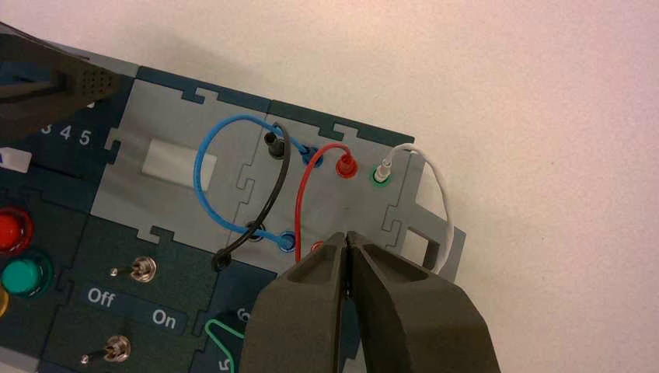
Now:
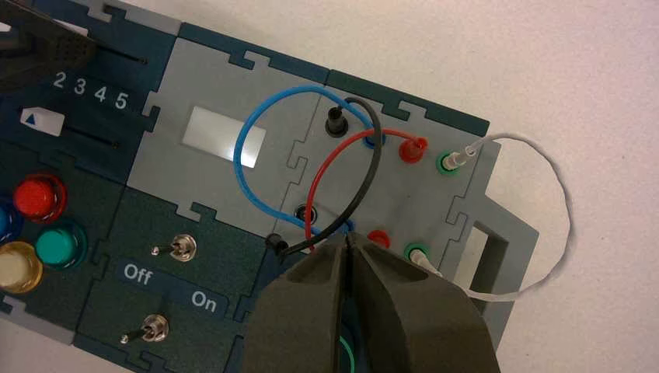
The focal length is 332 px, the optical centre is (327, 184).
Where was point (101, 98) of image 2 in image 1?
[66, 136]
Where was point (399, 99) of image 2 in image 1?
[333, 122]
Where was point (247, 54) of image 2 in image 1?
[198, 90]
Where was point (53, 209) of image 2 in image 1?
[19, 241]
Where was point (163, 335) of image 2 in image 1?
[125, 355]
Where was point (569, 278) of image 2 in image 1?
[516, 278]
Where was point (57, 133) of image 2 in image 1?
[24, 170]
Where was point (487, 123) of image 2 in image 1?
[412, 138]
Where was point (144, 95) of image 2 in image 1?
[106, 132]
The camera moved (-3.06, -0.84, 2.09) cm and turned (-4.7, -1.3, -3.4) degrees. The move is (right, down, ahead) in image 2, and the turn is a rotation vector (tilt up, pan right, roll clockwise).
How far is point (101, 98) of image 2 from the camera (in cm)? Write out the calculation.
In image 1: (66, 136)
Lens distortion: small
Without the rotation = (66, 136) rotated by (4.7, 1.3, 3.4) degrees = (78, 94)
Parallax in x = 78 - 101 = -23 px
Pixels from centre = 78 - 327 = -249 px
Depth = (focal length * move right - pixels from centre * move ahead) / parallax = (332 * (-3.06) - (-249) * 2.09) / (-23) = (-1015.92 - (-520.41)) / (-23) = -495.51 / (-23) = 21.5 cm
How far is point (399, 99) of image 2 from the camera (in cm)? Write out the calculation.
In image 1: (333, 122)
Lens distortion: small
Without the rotation = (333, 122) rotated by (4.7, 1.3, 3.4) degrees = (345, 94)
Parallax in x = 345 - 399 = -54 px
Pixels from centre = 345 - 327 = 18 px
Depth = (focal length * move right - pixels from centre * move ahead) / parallax = (332 * (-3.06) - 18 * 2.09) / (-54) = (-1015.92 - 37.62) / (-54) = -1053.54 / (-54) = 19.5 cm
